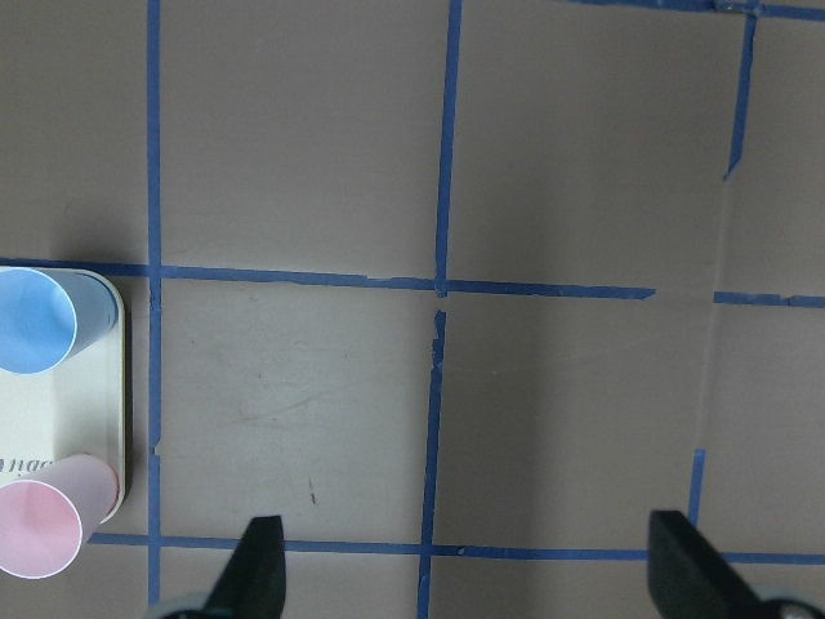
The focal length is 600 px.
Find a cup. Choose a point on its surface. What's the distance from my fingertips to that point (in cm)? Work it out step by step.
Where the fingertips would meet: at (462, 526), depth ≈ 16.0 cm
Cup: at (56, 310), depth ≈ 50.0 cm
Forward = object depth - fingertip depth = 50.0 - 16.0 = 34.0 cm
Right of the fingertips ≈ -31.4 cm
Down from the fingertips ≈ -5.9 cm
Total distance = sqrt(forward^2 + right^2 + down^2) = sqrt(34.0^2 + (-31.4)^2 + (-5.9)^2) = 46.7 cm
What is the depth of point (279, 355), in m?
0.515
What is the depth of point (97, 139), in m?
0.488
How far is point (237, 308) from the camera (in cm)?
50.9
